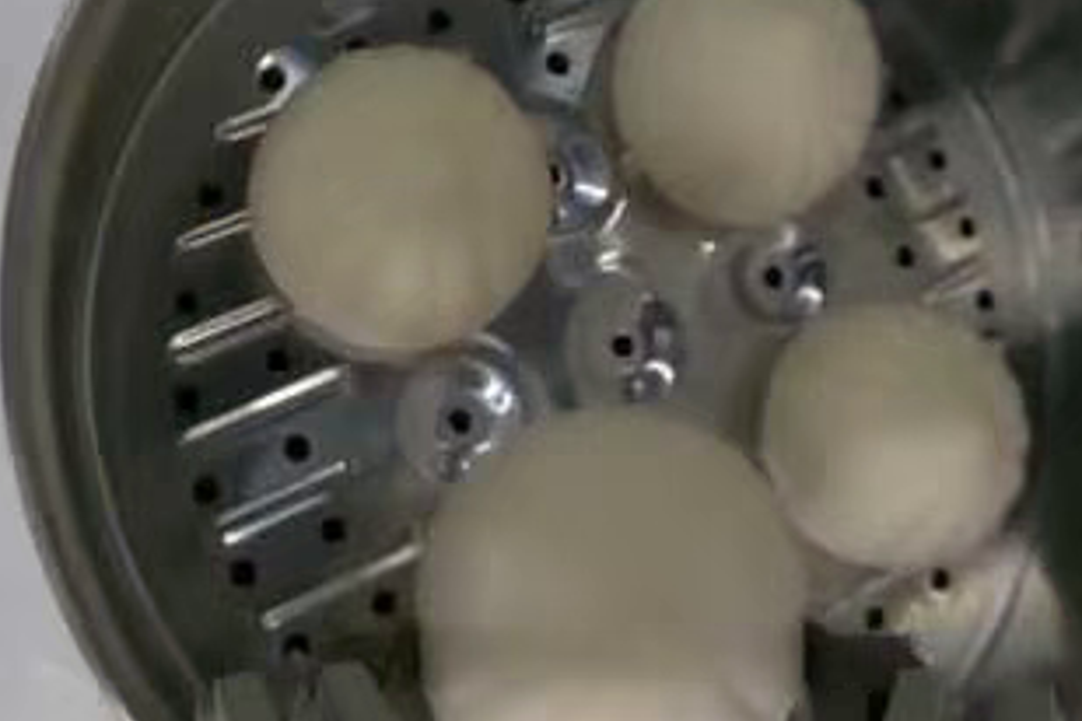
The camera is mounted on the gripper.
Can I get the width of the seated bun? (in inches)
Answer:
2.7 inches
